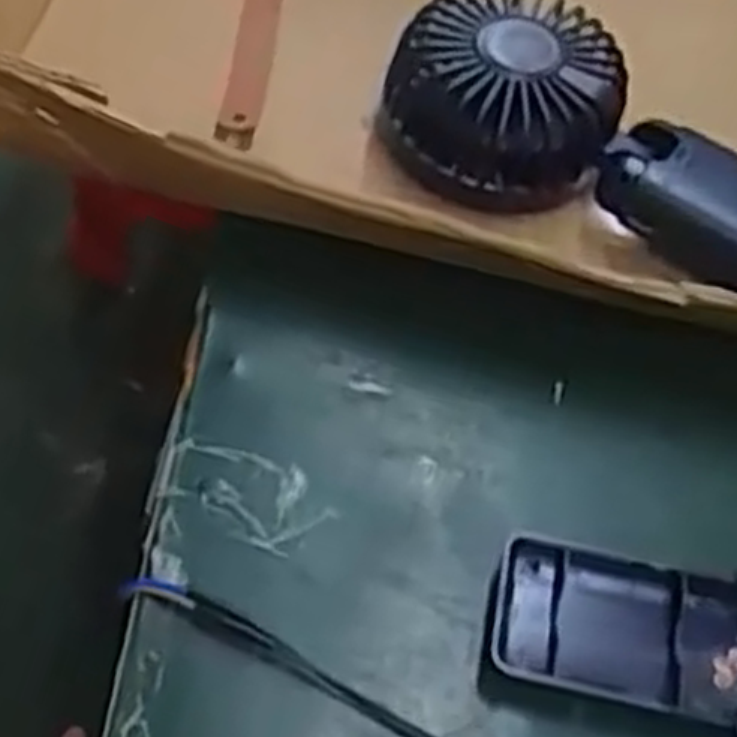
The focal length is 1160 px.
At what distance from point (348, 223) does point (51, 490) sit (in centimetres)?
84.7

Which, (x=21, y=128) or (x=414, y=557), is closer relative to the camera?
(x=414, y=557)

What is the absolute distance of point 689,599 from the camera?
35.4cm

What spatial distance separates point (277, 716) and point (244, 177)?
6.94 inches

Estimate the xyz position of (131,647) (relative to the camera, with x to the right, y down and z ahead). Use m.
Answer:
(-0.070, 0.082, 0.333)

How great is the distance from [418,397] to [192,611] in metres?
0.107

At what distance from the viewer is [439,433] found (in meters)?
0.384

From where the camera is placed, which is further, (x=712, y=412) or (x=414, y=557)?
(x=712, y=412)

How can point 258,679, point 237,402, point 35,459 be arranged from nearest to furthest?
point 258,679, point 237,402, point 35,459

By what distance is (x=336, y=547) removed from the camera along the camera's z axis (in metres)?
0.360

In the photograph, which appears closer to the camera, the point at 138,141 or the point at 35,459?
the point at 138,141

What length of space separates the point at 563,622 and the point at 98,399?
3.102ft

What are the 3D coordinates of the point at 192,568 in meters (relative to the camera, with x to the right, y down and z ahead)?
(-0.054, 0.061, 0.349)

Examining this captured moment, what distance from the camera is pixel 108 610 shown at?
1.126 meters

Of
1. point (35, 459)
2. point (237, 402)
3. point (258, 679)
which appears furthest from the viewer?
point (35, 459)

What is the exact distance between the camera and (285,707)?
328 mm

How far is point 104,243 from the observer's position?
1330mm

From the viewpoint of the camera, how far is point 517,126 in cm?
42.4

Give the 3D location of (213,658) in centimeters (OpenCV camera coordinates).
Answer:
(-4.6, 8.5, 33.6)

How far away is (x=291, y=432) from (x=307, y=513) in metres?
0.032

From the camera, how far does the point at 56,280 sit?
1323 millimetres

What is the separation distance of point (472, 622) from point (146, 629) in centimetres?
9.8

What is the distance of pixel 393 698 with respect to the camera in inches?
13.18
